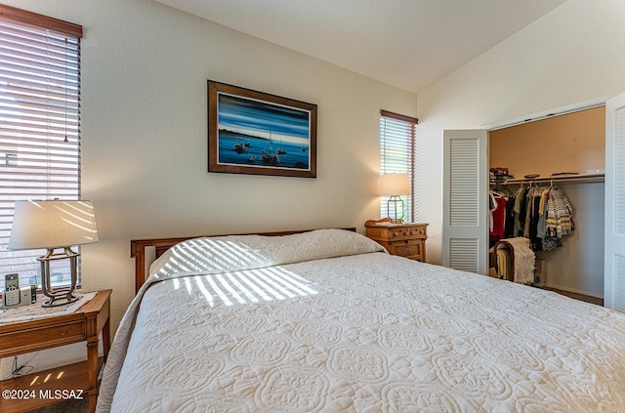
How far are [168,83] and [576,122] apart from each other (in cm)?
484

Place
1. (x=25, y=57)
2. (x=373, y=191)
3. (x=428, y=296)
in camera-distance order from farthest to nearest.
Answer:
(x=373, y=191) > (x=25, y=57) > (x=428, y=296)

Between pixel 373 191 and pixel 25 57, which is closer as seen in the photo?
pixel 25 57

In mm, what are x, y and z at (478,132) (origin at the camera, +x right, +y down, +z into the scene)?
(1805, -809, 2996)

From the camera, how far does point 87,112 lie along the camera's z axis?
6.09ft

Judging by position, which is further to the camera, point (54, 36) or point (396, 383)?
point (54, 36)

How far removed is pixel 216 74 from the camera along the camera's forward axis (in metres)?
2.32

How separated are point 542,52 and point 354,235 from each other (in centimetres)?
244

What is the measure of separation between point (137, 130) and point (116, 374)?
1572 mm

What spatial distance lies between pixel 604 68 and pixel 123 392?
11.6 feet

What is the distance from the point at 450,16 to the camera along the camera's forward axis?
7.91ft

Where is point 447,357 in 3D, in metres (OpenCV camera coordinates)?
(0.39, 0.43, 0.79)

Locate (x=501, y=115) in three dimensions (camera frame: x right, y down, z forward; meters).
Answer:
(1.98, -0.95, 2.88)

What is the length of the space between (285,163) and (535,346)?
219cm

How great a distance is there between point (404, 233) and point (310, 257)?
1334 millimetres

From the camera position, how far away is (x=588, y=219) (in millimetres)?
3471

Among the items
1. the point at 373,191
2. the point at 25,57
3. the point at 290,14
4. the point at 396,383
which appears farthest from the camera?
the point at 373,191

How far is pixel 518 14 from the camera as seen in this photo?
2.49m

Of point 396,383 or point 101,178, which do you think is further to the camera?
point 101,178

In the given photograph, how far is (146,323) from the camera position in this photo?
1.07 metres

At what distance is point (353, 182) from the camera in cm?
315

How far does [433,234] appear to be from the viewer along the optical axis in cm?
352

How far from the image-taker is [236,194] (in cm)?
242
